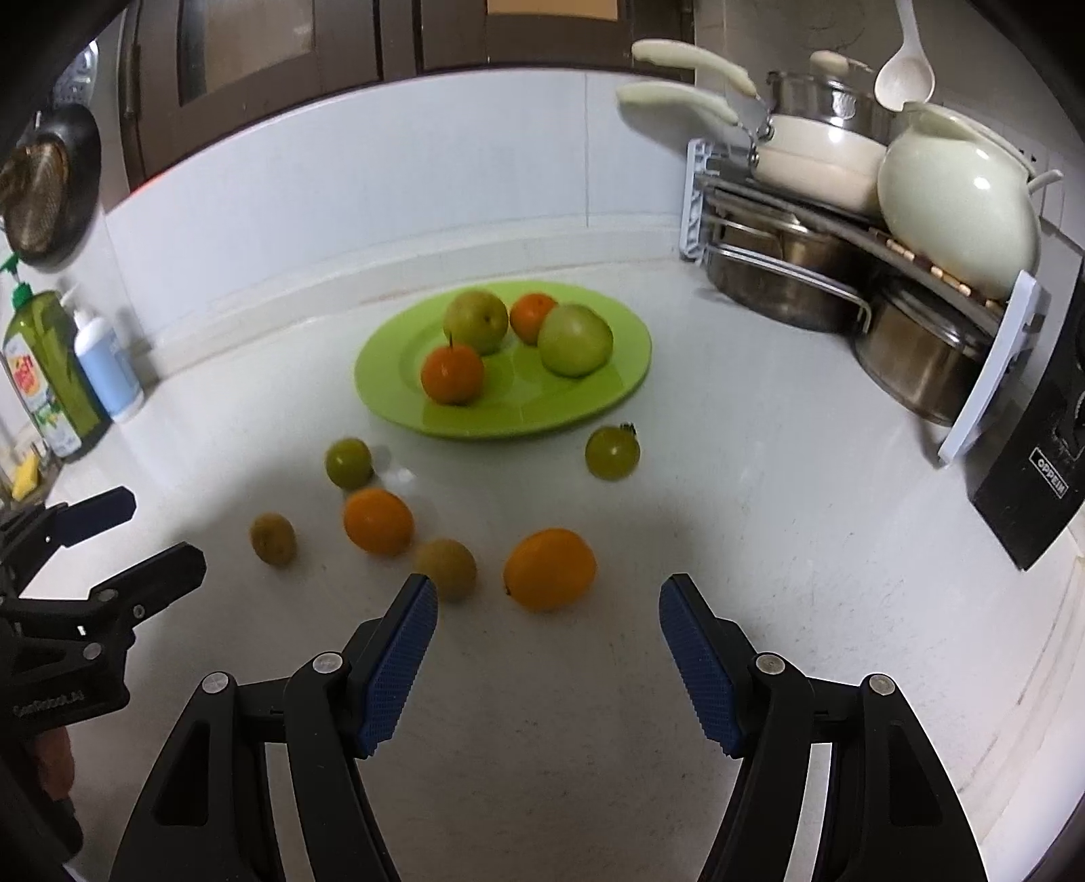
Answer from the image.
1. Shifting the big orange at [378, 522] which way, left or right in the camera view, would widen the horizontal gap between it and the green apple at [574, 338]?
left
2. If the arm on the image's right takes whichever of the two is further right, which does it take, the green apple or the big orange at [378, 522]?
the green apple
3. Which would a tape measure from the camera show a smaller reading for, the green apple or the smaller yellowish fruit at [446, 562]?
the smaller yellowish fruit
